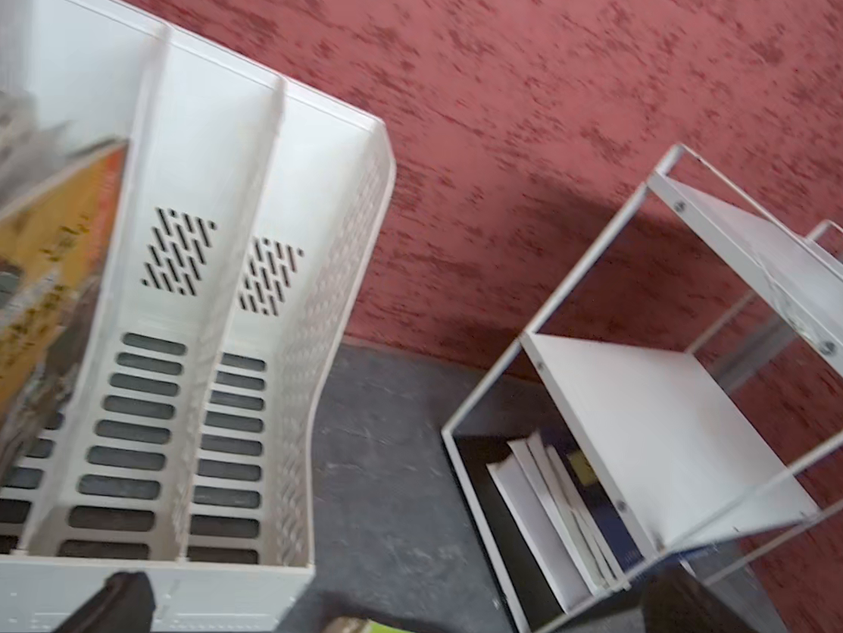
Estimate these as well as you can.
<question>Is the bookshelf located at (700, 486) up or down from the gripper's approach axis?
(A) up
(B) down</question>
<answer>(B) down</answer>
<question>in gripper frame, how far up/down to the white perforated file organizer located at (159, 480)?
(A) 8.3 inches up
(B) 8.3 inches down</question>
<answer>(B) 8.3 inches down</answer>
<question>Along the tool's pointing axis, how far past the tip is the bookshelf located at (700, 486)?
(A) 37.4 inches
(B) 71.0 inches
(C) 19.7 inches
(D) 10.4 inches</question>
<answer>(D) 10.4 inches</answer>
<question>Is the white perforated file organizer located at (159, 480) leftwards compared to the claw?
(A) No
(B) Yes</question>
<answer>(B) Yes</answer>
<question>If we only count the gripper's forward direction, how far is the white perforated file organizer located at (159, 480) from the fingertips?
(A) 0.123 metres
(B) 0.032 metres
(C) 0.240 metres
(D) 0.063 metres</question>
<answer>(C) 0.240 metres</answer>
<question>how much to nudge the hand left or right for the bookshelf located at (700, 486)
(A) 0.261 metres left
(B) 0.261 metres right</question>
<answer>(B) 0.261 metres right</answer>
